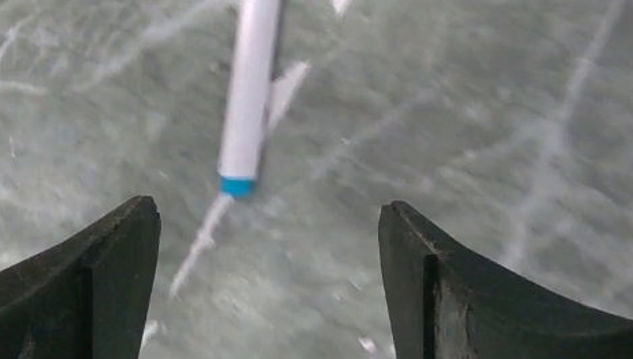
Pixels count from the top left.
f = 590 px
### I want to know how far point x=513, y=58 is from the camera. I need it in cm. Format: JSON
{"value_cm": 18.5}

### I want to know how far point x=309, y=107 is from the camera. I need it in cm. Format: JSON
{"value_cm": 20.1}

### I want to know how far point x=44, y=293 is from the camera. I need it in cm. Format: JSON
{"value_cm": 8.7}

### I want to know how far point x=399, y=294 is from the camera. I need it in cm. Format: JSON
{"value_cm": 11.7}

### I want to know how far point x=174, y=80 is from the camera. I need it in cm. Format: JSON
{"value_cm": 21.0}

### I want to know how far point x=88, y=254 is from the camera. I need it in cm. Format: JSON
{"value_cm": 10.5}

